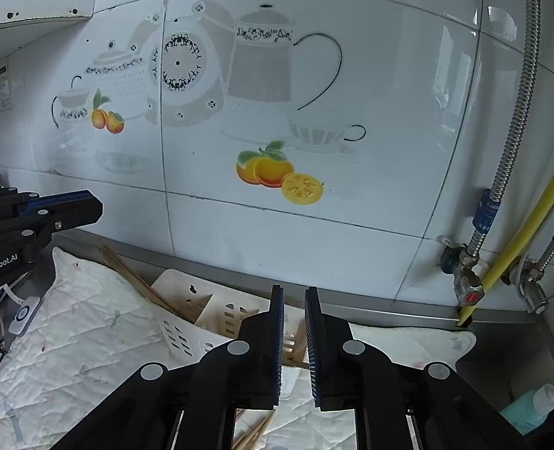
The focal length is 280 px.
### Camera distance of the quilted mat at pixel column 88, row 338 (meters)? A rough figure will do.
0.36 metres

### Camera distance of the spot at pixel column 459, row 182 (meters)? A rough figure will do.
0.26 metres

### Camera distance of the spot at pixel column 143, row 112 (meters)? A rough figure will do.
0.29 metres

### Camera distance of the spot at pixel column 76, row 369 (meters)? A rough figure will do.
0.31 metres

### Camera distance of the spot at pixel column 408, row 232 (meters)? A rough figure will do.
0.31 metres

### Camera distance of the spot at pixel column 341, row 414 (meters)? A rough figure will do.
0.31 metres

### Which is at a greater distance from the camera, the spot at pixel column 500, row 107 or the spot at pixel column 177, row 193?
the spot at pixel column 177, row 193

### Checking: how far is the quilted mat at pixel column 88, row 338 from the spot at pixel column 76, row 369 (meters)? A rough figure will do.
0.06 metres

